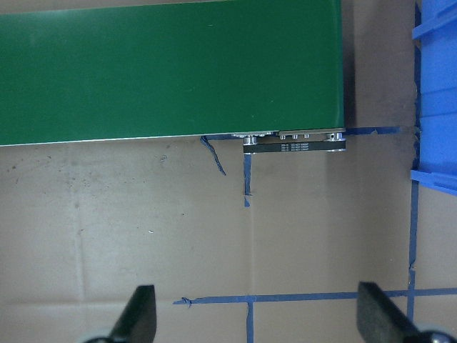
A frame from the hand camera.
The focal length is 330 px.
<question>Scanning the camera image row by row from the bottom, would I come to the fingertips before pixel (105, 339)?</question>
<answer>nope</answer>
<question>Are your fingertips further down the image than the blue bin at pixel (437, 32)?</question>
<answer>yep</answer>
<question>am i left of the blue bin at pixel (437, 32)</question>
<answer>yep</answer>
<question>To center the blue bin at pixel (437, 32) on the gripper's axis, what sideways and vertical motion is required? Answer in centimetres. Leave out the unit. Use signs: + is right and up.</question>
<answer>23.9, 20.4</answer>
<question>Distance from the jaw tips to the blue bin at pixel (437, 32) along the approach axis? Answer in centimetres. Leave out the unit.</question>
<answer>25.7</answer>
